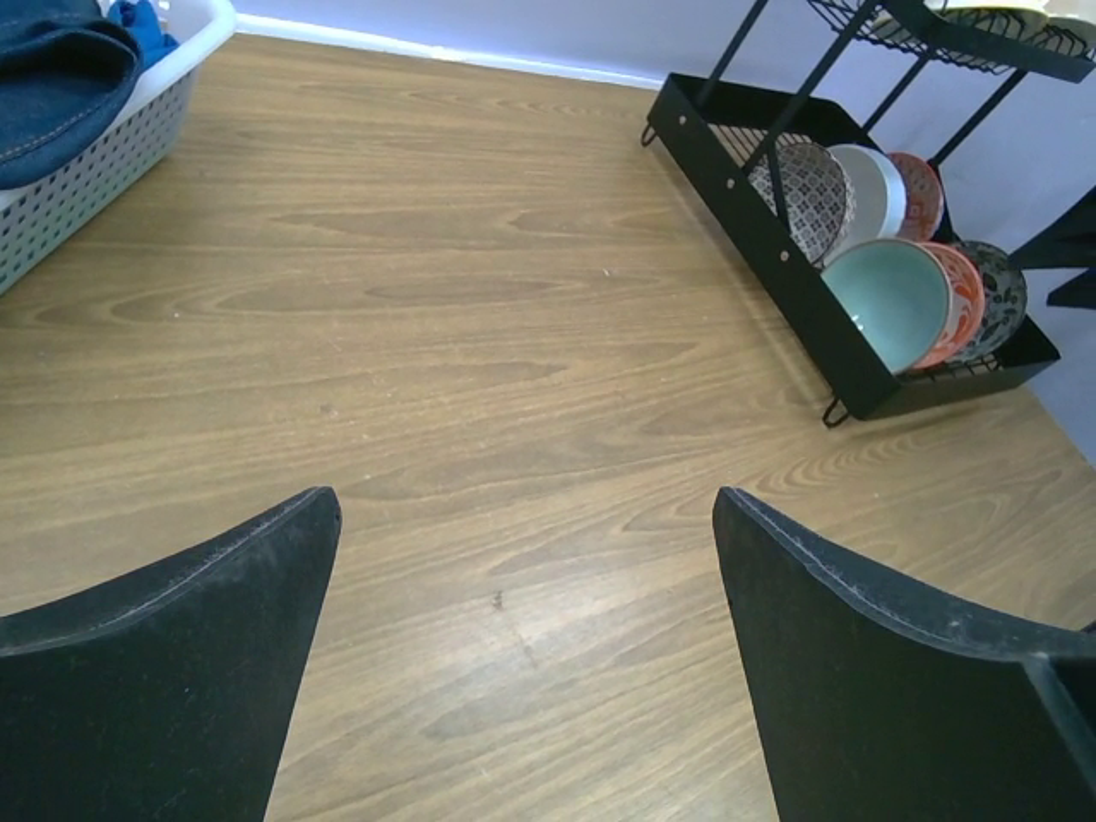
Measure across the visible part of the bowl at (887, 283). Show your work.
Physical size ≈ 10.7 cm
Edges: (862, 245), (934, 344)
Apparent size = √((934 − 862)² + (344 − 245)²) = 122 px
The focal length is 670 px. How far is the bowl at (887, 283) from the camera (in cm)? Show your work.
Distance = focal length × physical size ÷ apparent size = 670 × 10.7 ÷ 122 = 58.8 cm
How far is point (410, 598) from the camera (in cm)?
36.0
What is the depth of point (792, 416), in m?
0.56
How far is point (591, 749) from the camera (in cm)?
35.1
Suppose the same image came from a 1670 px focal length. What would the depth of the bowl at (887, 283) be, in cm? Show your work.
Distance = focal length × physical size ÷ apparent size = 1670 × 10.7 ÷ 122 = 146.5 cm
